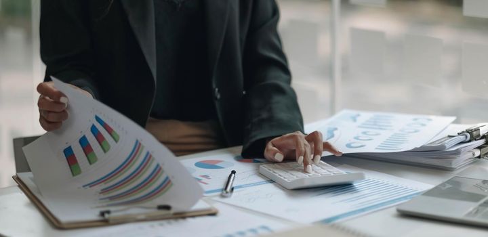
What is the distance between the point at (183, 75) and the black clipboard clip at (135, 217), measured point to point in feet? 2.0 feet
Work out how far the clipboard at (106, 221) is from the blue chart document at (328, 198). In feet, please. 1.1 feet
Kindly provide the distance between the white calculator at (307, 179) and the stack of paper at (399, 138). In feet, please. 1.0 feet
depth of the blue chart document at (328, 198)
In feet, please. 4.8 feet
What is the depth value of the clipboard at (106, 221) in feet? 4.4 feet
I want the one farther from the camera, the white calculator at (307, 179) or the stack of paper at (399, 138). the stack of paper
